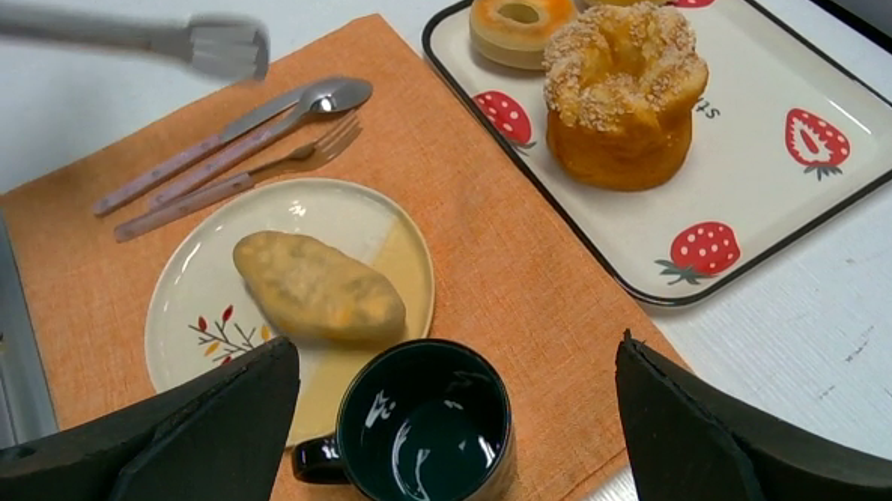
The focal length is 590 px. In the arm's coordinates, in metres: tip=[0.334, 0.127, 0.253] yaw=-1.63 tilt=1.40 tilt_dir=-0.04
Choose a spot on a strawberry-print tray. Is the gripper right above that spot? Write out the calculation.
Strawberry-print tray: pixel (793, 142)
Going straight down, the gripper lands at: (489, 474)
Gap right in the picture ≈ 0.229 m
Gap up in the picture ≈ 0.261 m
Picture right, in the arm's axes = (cos(yaw), sin(yaw)) = (cos(-1.63), sin(-1.63)) = (-0.059, -0.998)
Picture up, in the arm's axes = (-sin(yaw), cos(yaw)) = (0.998, -0.059)
Move = gap right · picture right + gap up · picture up = 0.229 · (-0.059, -0.998) + 0.261 · (0.998, -0.059) = (0.247, -0.244) m
Goal = tip + move = (0.334, 0.127) + (0.247, -0.244) = (0.581, -0.117) m
Distance to move = √(0.247² + (-0.244)²) = 0.347 m
Lined up (within 0.02 m)? 0.347 ≥ 0.02, so no
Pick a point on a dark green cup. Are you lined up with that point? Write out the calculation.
Dark green cup: pixel (423, 440)
Going straight down, the gripper lands at: (489, 474)
Gap right in the picture ≈ -0.044 m
Gap up in the picture ≈ 0.035 m
Picture right, in the arm's axes = (cos(yaw), sin(yaw)) = (cos(-1.63), sin(-1.63)) = (-0.059, -0.998)
Picture up, in the arm's axes = (-sin(yaw), cos(yaw)) = (0.998, -0.059)
Move = gap right · picture right + gap up · picture up = -0.044 · (-0.059, -0.998) + 0.035 · (0.998, -0.059) = (0.038, 0.042) m
Goal = tip + move = (0.334, 0.127) + (0.038, 0.042) = (0.372, 0.169) m
Distance to move = √(0.038² + 0.042²) = 0.057 m
Lined up (within 0.02 m)? 0.057 ≥ 0.02, so no
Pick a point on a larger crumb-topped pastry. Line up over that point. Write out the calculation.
Larger crumb-topped pastry: pixel (653, 63)
Going straight down, the gripper lands at: (489, 474)
Gap right in the picture ≈ 0.110 m
Gap up in the picture ≈ 0.269 m
Picture right, in the arm's axes = (cos(yaw), sin(yaw)) = (cos(-1.63), sin(-1.63)) = (-0.059, -0.998)
Picture up, in the arm's axes = (-sin(yaw), cos(yaw)) = (0.998, -0.059)
Move = gap right · picture right + gap up · picture up = 0.110 · (-0.059, -0.998) + 0.269 · (0.998, -0.059) = (0.262, -0.126) m
Goal = tip + move = (0.334, 0.127) + (0.262, -0.126) = (0.596, 0.001) m
Distance to move = √(0.262² + (-0.126)²) = 0.291 m
Lined up before the move (within 0.02 m)? 0.291 ≥ 0.02, so no
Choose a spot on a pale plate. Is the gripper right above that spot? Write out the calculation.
Pale plate: pixel (205, 319)
Going straight down, the gripper lands at: (489, 474)
Gap right in the picture ≈ -0.207 m
Gap up in the picture ≈ 0.123 m
Picture right, in the arm's axes = (cos(yaw), sin(yaw)) = (cos(-1.63), sin(-1.63)) = (-0.059, -0.998)
Picture up, in the arm's axes = (-sin(yaw), cos(yaw)) = (0.998, -0.059)
Move = gap right · picture right + gap up · picture up = -0.207 · (-0.059, -0.998) + 0.123 · (0.998, -0.059) = (0.135, 0.199) m
Goal = tip + move = (0.334, 0.127) + (0.135, 0.199) = (0.469, 0.326) m
Distance to move = √(0.135² + 0.199²) = 0.240 m
Lined up (within 0.02 m)? 0.240 ≥ 0.02, so no
